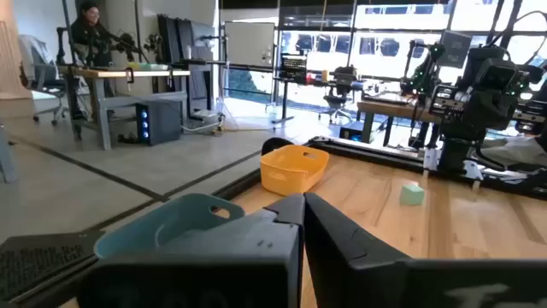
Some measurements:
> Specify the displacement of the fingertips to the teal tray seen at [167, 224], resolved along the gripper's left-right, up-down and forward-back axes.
Left: 6.0 inches / down: 5.9 inches / forward: 8.2 inches
